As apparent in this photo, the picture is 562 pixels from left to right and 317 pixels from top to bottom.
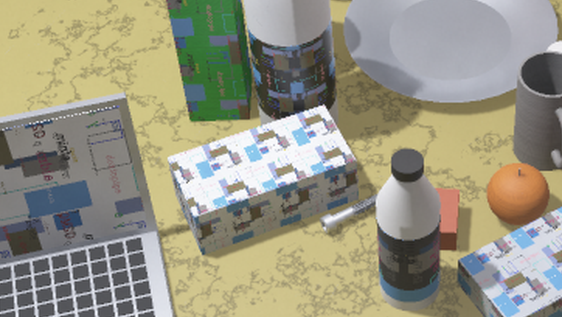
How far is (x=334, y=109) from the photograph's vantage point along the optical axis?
1464 mm

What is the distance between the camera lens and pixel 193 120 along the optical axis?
4.946 feet

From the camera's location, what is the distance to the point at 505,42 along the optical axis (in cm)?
154.8

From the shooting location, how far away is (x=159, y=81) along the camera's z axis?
155.7 centimetres

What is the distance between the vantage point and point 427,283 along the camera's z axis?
1.286 metres

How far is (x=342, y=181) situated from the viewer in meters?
1.381

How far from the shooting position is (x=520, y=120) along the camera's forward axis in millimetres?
1385

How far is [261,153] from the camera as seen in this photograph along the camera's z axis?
4.538 feet

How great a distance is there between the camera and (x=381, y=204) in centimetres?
122.4
